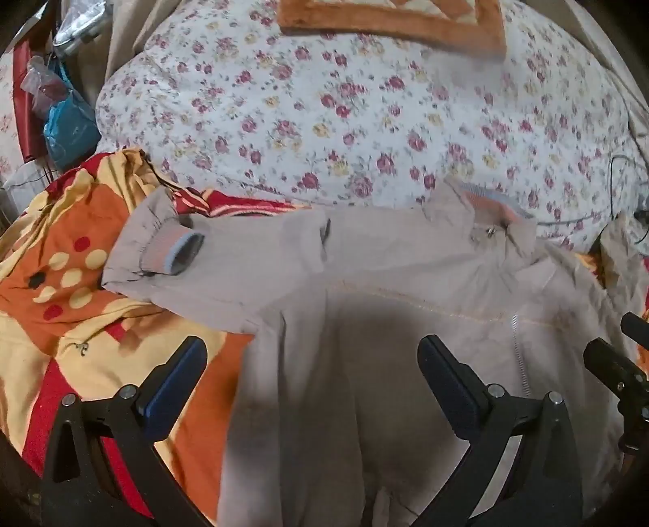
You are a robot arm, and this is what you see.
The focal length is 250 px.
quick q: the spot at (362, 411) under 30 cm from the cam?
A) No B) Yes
B) Yes
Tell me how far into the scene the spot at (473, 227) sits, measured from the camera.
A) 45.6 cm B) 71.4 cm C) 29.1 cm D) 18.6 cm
C) 29.1 cm
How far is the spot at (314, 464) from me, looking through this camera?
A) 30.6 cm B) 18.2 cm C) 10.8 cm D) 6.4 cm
C) 10.8 cm
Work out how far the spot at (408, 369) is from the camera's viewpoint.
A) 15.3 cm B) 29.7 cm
A) 15.3 cm
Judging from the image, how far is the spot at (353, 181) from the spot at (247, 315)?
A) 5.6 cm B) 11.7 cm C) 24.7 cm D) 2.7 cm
C) 24.7 cm
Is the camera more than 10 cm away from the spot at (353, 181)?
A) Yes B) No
A) Yes
